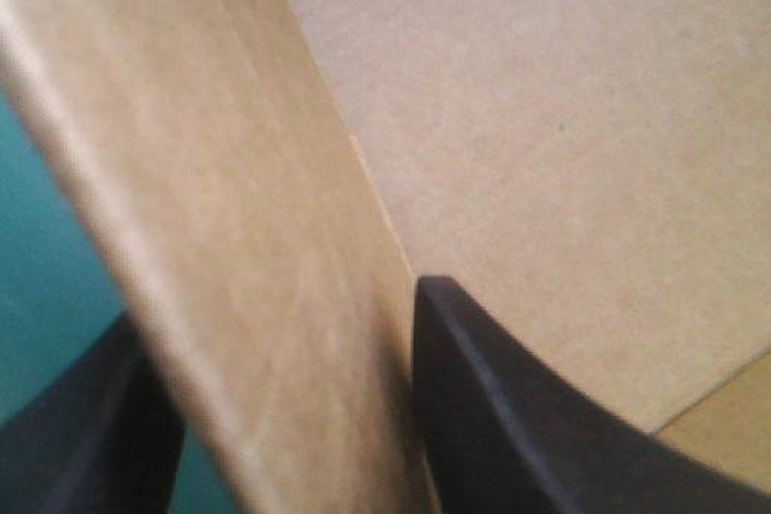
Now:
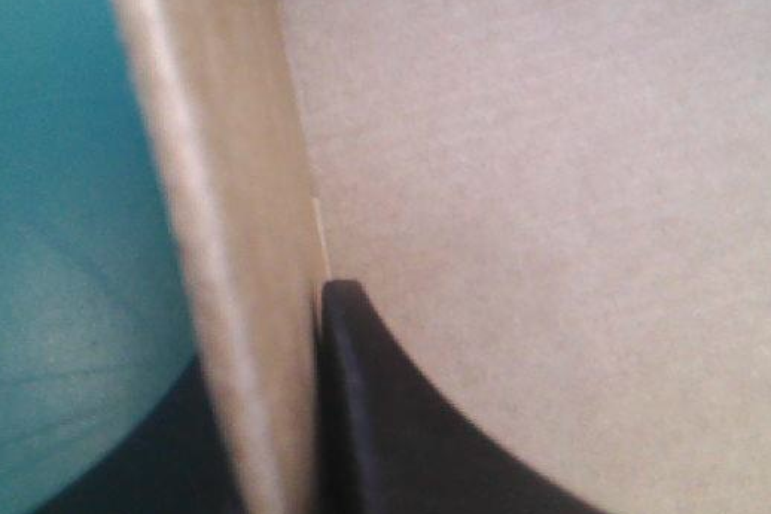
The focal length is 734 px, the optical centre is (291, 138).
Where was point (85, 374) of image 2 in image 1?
out of view
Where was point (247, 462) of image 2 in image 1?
on the gripper
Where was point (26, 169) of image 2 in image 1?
out of view
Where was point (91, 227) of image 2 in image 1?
out of view
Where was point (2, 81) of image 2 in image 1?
out of view
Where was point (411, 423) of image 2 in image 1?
on the gripper
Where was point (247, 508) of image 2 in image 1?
on the gripper
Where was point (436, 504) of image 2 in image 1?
on the gripper
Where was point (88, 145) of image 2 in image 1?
out of view
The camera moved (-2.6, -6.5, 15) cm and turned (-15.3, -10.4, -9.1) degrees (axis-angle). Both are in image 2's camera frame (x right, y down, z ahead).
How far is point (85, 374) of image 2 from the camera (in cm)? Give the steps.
Same point in image 1: out of view, so can't triangulate
Depth: about 16.4 cm
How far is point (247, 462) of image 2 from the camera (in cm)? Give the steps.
Same point in image 1: it moves with the camera, so can't triangulate
Depth: about 7.1 cm
